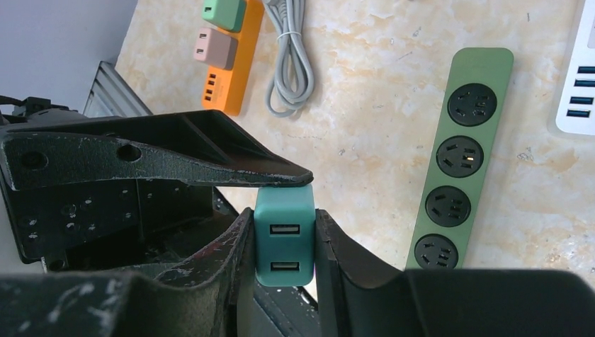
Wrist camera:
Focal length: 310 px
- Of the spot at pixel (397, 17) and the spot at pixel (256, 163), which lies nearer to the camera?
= spot at pixel (256, 163)
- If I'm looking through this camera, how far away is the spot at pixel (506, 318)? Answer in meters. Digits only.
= 0.031
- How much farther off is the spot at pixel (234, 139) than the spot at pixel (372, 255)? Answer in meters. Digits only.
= 0.082
